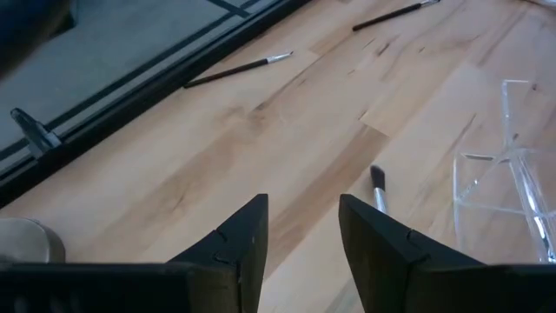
Q1. From the point of view of a person staring straight into this camera, is the makeup brush at <377, 173> toward their left or right?
A1. left

Q2. After a horizontal flip of this photo, the gripper would be on which side of the black handle at <391, 16>: right or left?
A2. right

Q3. If this photo were mirrored horizontally, on which side of the gripper would the makeup brush at <377, 173> appear, left or right?
A3. left

